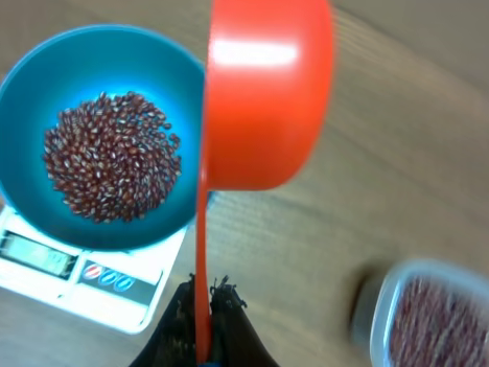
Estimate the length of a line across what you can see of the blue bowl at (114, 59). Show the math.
Real size ≈ 15.8 cm
Edges: (86, 247), (101, 25)
Size in pixels = √((101 - 86)² + (247 - 25)²) = 223 px
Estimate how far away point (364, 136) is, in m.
0.39
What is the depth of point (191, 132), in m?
0.30
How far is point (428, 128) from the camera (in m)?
0.42
